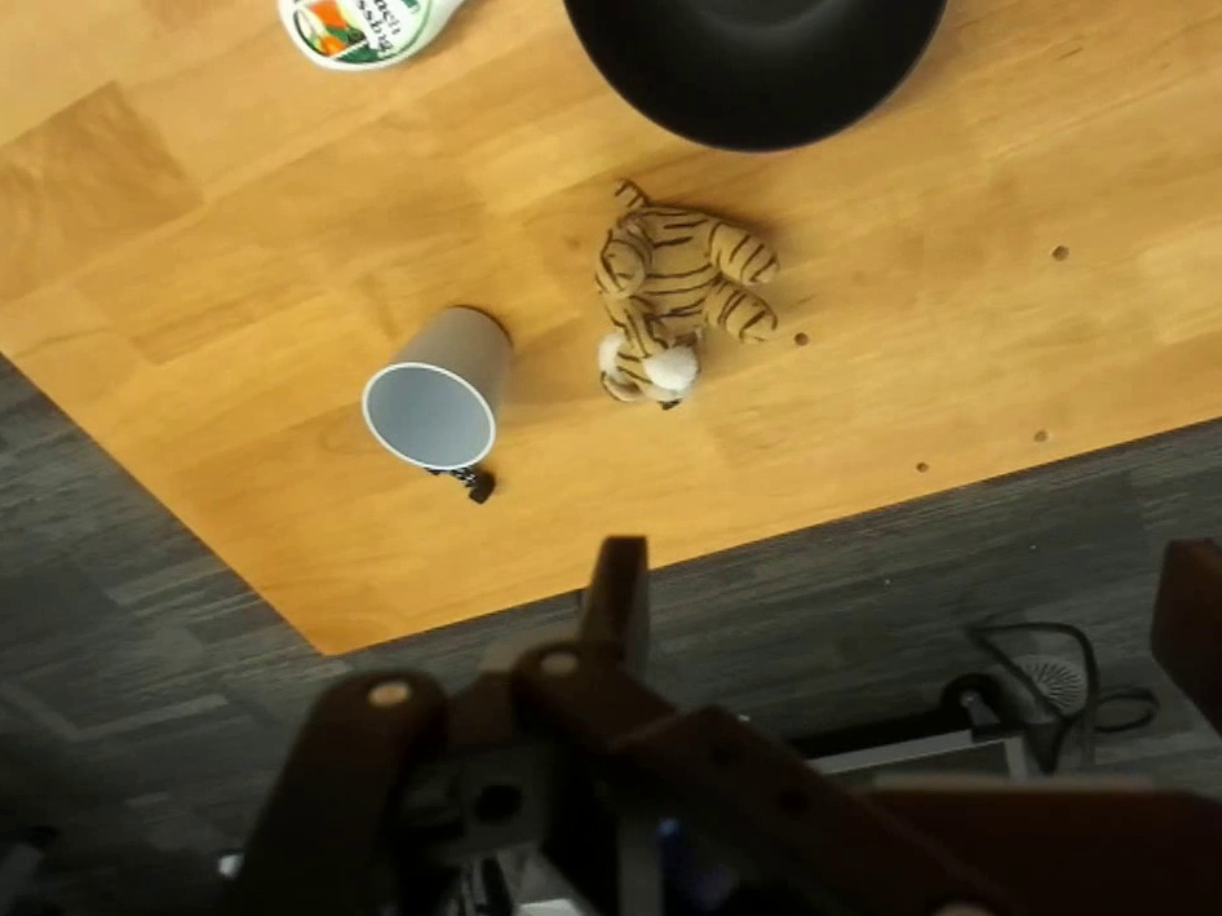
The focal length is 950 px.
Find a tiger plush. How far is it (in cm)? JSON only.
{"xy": [681, 260], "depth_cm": 51.6}
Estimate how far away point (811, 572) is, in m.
1.76
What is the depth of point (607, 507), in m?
0.70
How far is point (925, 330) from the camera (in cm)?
58.2
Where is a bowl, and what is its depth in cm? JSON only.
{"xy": [755, 72], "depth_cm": 47.4}
